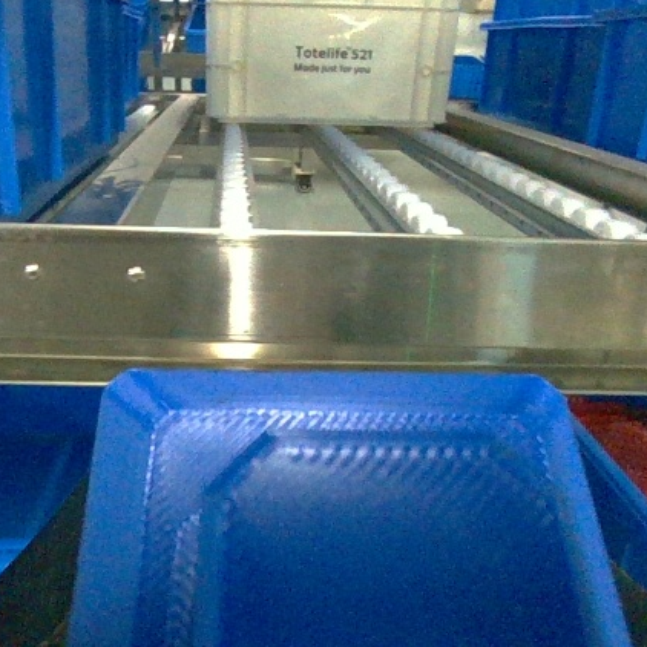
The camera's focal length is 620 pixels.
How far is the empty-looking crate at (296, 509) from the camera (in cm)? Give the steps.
Real span ≈ 5.3 cm
Opposite edges: (88, 509), (592, 509)
Apparent span = 592 − 88 = 504 px
Depth = focal length × real span ÷ apparent span = 620 × 5.3 ÷ 504 = 6.5 cm
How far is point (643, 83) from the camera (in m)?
0.661
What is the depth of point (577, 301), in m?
0.359
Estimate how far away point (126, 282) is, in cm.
34.1
